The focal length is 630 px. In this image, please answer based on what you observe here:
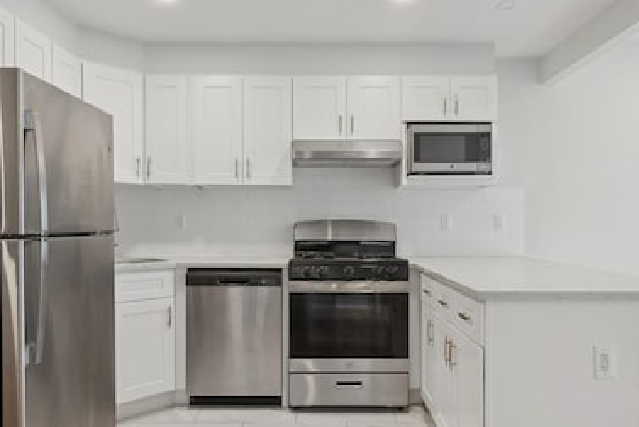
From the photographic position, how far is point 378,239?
14.8 ft

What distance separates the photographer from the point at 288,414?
149 inches

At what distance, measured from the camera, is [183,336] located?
3.94 metres

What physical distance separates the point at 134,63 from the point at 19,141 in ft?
7.57

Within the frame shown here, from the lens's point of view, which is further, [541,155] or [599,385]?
[541,155]

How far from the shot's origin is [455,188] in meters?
4.53

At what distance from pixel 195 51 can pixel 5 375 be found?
284 centimetres

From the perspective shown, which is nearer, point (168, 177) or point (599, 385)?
point (599, 385)

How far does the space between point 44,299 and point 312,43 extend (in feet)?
9.01

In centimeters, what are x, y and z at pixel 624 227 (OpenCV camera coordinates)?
(225, 11, 466)

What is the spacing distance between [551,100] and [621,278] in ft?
7.91

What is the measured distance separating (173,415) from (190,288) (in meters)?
0.78

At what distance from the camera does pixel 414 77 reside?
4292 mm

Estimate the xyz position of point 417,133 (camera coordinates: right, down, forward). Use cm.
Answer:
(65, -53, 417)

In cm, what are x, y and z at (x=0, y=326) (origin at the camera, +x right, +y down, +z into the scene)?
(-108, 38, 209)

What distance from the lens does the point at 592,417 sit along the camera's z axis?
2.27 m

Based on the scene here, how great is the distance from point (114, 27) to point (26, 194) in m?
2.21

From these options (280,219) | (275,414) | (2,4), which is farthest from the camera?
(280,219)

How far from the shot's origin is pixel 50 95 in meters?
2.32

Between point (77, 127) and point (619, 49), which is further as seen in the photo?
point (619, 49)

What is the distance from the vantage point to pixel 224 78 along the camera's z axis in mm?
4287

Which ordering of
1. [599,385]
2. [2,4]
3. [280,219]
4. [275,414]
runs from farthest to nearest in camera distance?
[280,219] > [275,414] > [2,4] > [599,385]

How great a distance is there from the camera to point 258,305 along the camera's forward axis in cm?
392
